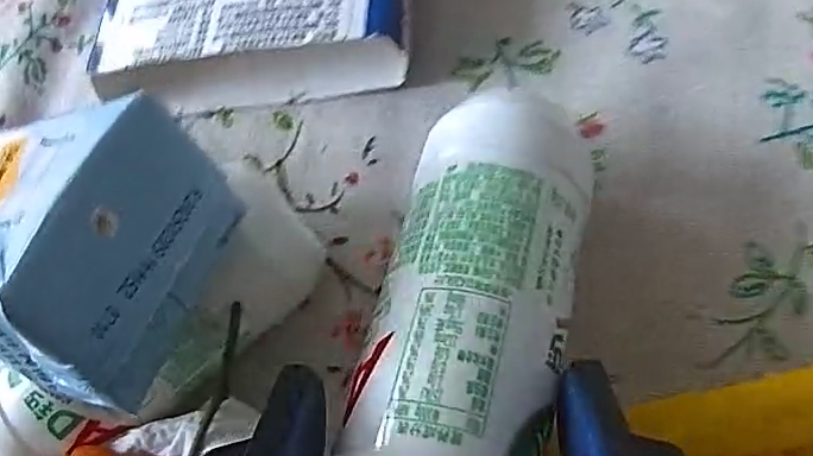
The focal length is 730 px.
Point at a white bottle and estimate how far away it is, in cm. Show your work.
Pixel: (480, 312)
Edges: (356, 368), (551, 405)
Span in pixels = √((551 − 356)² + (405 − 368)²) = 198 px
Physical span ≈ 3.2 cm
Distance from the camera = focal length × physical span / span in pixels = 730 × 3.2 / 198 = 11.8 cm
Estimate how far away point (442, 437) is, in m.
0.104
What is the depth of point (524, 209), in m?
0.129
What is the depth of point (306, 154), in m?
0.191
